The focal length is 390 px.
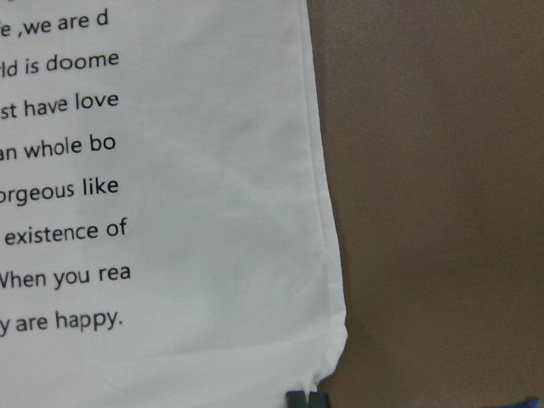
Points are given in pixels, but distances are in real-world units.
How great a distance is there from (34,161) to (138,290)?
0.09 meters

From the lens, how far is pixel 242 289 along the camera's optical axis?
0.639ft

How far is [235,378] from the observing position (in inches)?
7.54

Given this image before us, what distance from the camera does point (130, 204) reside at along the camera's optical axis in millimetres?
200

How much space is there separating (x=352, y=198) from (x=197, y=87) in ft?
0.32

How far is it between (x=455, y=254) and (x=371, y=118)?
0.256 feet

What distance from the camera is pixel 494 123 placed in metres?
0.19

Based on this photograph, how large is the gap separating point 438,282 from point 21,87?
9.26 inches

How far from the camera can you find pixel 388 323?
0.19 m

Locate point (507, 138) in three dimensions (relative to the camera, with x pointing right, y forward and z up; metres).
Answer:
(0.115, 0.192, 0.032)

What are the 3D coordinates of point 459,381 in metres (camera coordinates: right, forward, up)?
(0.089, 0.188, -0.086)

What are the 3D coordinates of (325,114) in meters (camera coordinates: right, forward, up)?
(0.026, 0.199, 0.045)

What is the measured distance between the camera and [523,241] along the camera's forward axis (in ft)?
0.62

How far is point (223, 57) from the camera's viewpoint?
0.20m

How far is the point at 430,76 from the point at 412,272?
9.8 cm

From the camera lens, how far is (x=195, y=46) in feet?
0.67

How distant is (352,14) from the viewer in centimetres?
20.0

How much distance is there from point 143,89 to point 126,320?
0.12 metres
